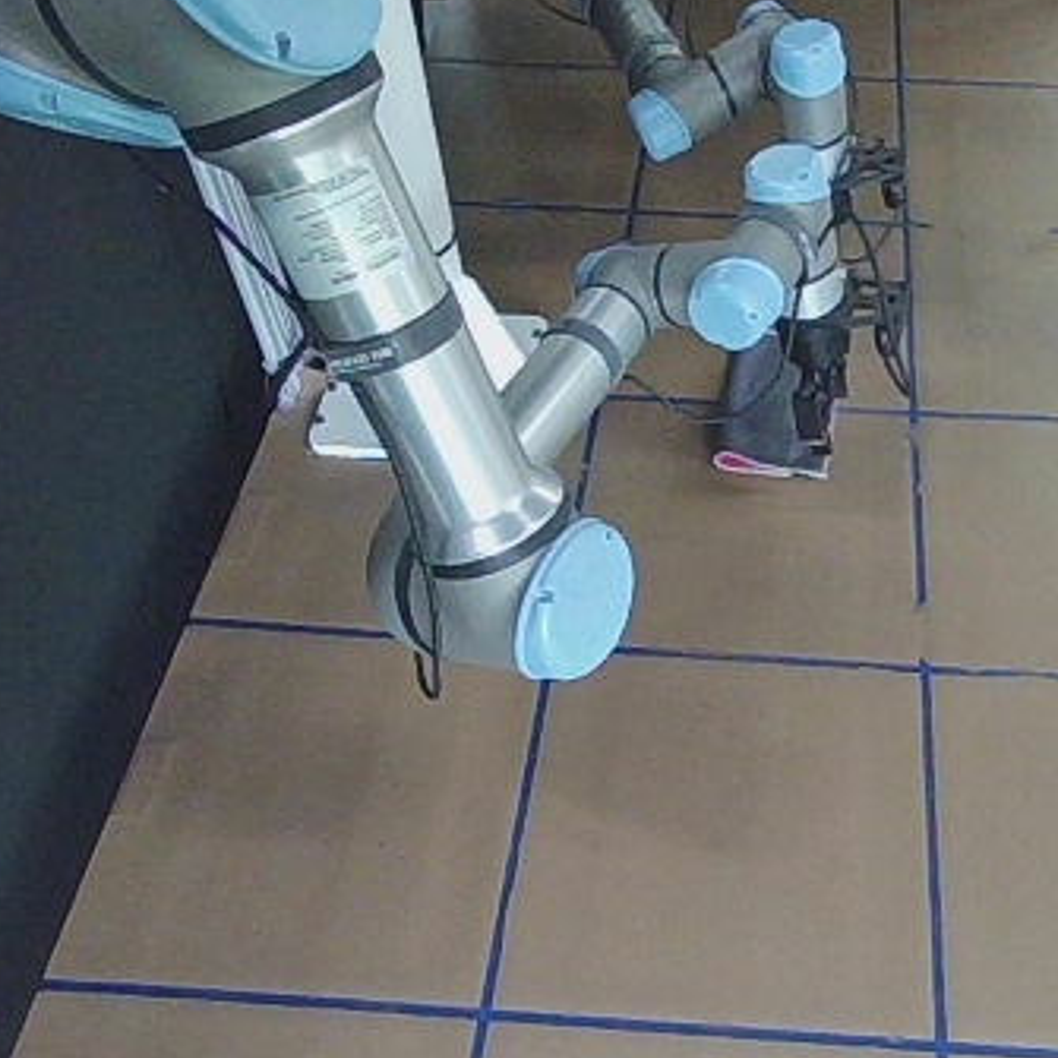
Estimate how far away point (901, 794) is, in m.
1.157
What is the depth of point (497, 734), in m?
1.194
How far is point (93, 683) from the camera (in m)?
1.268
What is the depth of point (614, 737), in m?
1.193
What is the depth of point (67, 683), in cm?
120.6
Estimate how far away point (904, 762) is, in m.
1.180
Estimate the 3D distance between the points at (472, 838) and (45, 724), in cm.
45.2
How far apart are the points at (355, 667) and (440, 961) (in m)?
0.357
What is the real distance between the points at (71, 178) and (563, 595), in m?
0.729
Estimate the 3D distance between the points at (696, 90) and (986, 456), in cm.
54.0
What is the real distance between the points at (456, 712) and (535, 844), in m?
0.182
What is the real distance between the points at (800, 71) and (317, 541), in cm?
73.7
